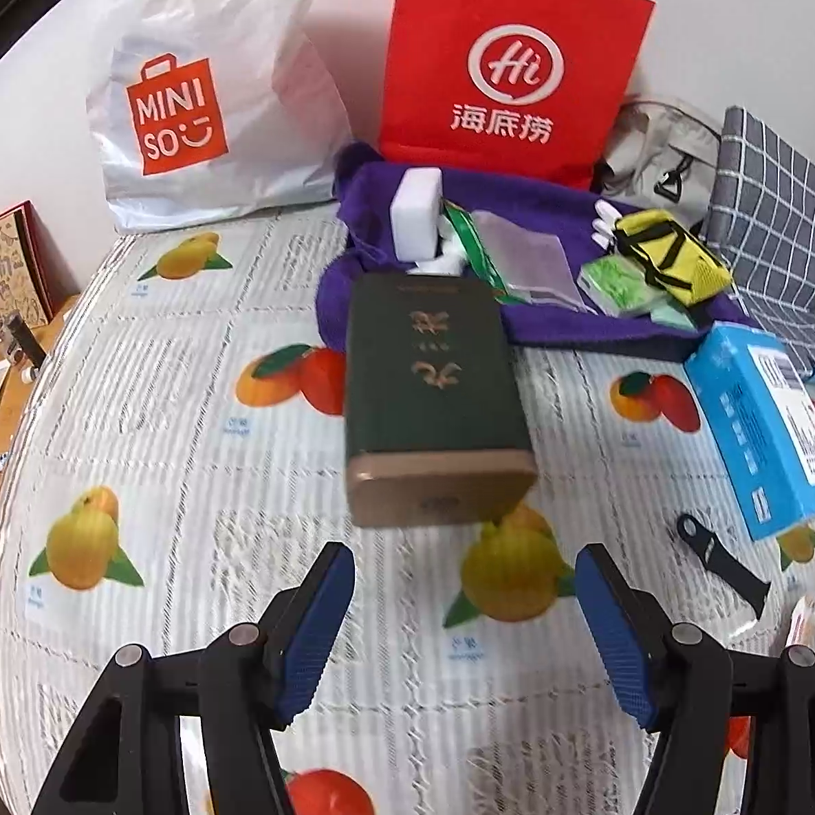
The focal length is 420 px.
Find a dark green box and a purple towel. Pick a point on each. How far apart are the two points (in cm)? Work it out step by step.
Dark green box: at (435, 391), depth ≈ 17.8 cm
Purple towel: at (541, 315), depth ≈ 25.8 cm
Offset in the image plane ≈ 8.5 cm
Depth offset = 25.8 - 17.8 = 8.0 cm
Total distance = √(offset in the image plane² + depth offset²) = √(8.5² + 8.0²) = 11.7 cm
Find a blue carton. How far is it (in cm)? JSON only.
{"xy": [765, 432], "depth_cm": 22.9}
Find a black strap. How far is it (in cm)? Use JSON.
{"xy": [723, 570], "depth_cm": 22.8}
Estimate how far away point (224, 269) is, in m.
0.274
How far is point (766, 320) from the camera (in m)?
0.368
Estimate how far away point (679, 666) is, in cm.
6.7
